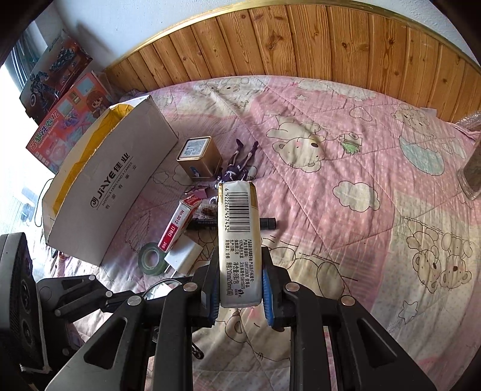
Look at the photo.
Q1. Is the gold tin at (199, 158) under 2.8 cm wide? Return a boolean.
A1. False

Q2. Which horizontal direction in the frame leads the white cardboard box at (104, 173) to the gold tin at (199, 158)?
A2. Right.

